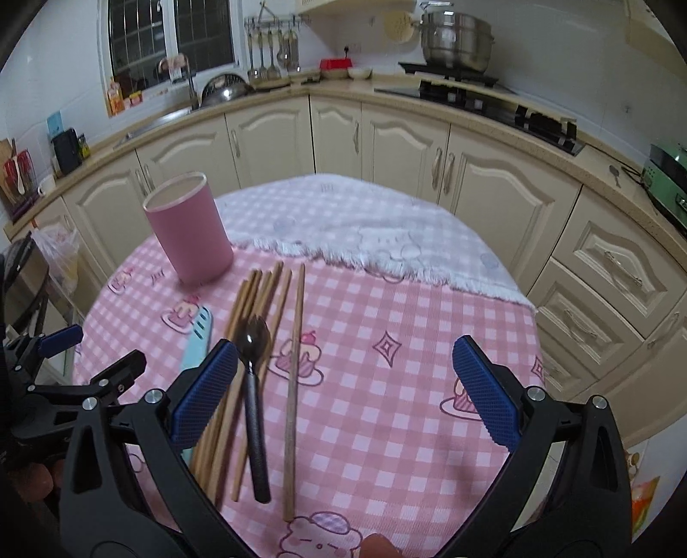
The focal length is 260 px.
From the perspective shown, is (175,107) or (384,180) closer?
(384,180)

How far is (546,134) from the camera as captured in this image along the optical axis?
54.9 centimetres

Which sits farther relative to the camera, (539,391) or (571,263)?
(571,263)

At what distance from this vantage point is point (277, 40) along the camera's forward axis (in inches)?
48.78

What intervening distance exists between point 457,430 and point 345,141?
113.4 centimetres

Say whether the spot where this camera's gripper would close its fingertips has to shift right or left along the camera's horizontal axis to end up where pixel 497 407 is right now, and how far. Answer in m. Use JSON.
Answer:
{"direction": "right", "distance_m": 0.049}

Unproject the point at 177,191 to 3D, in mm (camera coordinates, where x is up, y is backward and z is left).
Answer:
(88, -267, 204)

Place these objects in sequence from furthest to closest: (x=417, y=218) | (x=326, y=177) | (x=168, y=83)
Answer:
(x=168, y=83), (x=326, y=177), (x=417, y=218)

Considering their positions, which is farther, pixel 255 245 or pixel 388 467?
pixel 255 245

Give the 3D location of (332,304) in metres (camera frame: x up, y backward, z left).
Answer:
(-0.040, -0.261, 0.013)

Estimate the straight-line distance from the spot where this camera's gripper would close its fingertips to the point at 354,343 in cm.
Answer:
10.4

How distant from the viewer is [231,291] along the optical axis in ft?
0.905

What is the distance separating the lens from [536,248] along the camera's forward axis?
0.582 meters

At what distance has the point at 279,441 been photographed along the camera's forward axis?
0.537 ft

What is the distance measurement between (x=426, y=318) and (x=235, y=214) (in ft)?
1.034

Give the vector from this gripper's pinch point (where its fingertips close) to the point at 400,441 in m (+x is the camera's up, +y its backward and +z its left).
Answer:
(-0.095, -0.033, -0.040)

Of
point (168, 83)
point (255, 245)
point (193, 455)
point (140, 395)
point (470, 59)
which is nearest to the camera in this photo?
point (193, 455)

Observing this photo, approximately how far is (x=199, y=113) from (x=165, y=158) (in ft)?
0.793

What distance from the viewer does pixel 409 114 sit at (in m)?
0.741

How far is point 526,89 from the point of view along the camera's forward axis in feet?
2.465

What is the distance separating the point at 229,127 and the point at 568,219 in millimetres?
1288

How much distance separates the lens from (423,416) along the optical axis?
17.5 centimetres

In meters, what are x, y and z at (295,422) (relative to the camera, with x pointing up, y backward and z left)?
(-0.121, -0.176, 0.039)

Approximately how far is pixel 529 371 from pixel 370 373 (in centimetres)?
15.1

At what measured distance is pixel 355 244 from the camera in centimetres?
32.2

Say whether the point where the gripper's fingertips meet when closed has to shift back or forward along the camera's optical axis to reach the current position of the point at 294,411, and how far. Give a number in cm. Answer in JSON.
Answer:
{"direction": "forward", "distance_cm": 5.3}

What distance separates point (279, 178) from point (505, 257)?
1.124 meters
